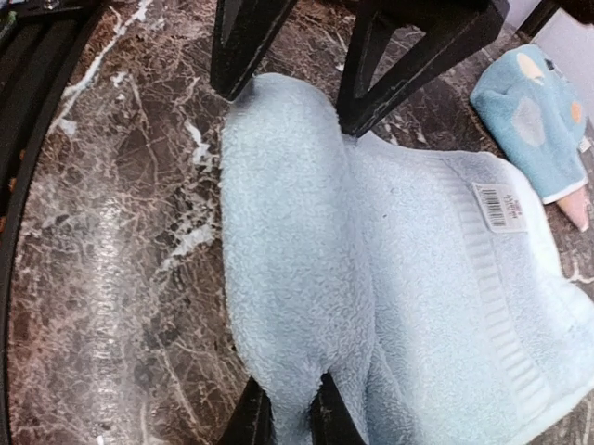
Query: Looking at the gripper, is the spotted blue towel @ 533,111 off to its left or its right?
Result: Right.
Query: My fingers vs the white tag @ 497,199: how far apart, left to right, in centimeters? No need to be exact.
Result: It comes to 12 cm to the right.
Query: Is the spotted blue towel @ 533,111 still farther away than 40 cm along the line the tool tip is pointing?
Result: No
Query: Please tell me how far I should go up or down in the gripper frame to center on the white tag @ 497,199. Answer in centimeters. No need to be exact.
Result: Move 3 cm up.
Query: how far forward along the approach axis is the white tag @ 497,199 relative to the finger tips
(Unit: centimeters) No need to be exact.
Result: Still 9 cm.
